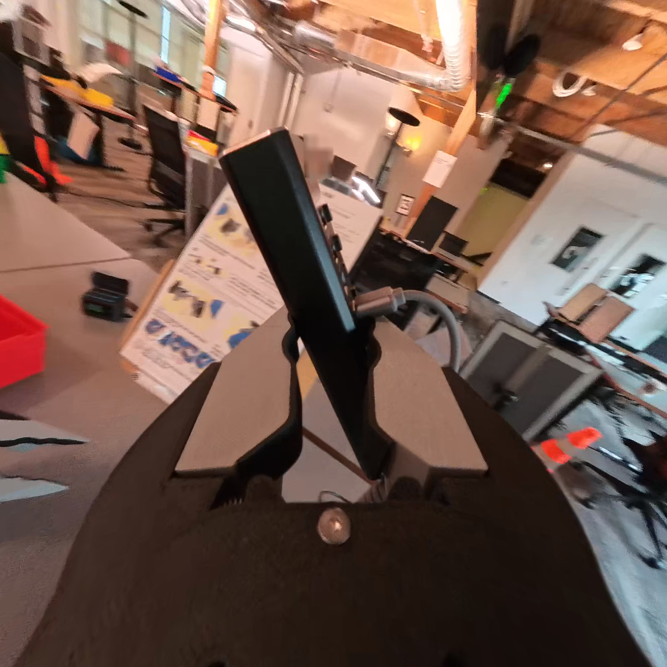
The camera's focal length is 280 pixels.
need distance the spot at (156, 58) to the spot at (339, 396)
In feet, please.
22.9 feet
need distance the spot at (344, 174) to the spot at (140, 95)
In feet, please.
15.1 feet
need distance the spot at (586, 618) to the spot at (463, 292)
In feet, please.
9.3 feet
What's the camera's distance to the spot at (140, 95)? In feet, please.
15.6 feet
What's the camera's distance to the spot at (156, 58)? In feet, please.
15.0 feet
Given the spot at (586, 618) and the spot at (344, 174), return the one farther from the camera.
the spot at (344, 174)
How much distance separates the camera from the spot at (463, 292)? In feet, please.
8.5 feet
